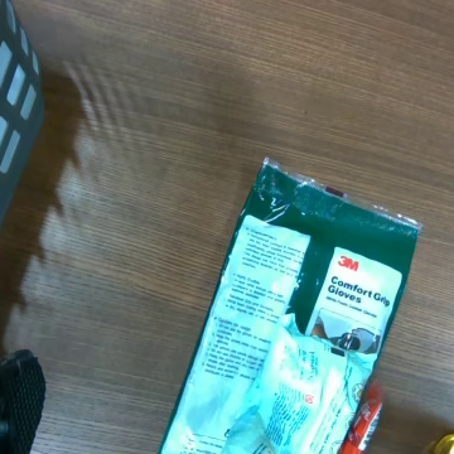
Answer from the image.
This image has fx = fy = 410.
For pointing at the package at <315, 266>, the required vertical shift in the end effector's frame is down.
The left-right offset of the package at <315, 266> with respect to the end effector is 4.3 cm to the right.
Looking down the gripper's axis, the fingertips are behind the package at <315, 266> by 18.6 cm.
